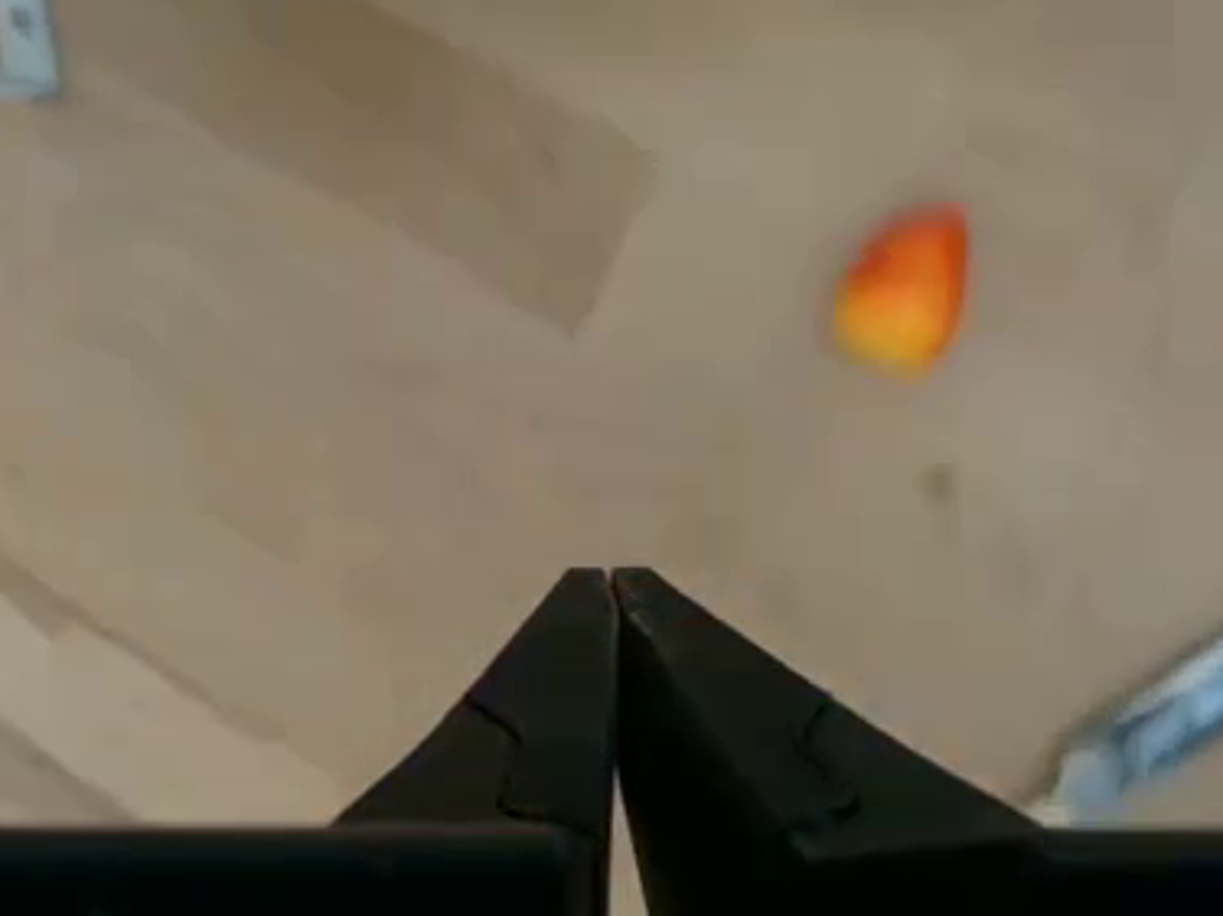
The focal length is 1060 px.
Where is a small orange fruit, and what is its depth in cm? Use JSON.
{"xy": [905, 281], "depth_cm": 21.7}
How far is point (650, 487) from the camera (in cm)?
26.3
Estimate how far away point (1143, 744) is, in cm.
23.9
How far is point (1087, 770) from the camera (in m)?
0.241
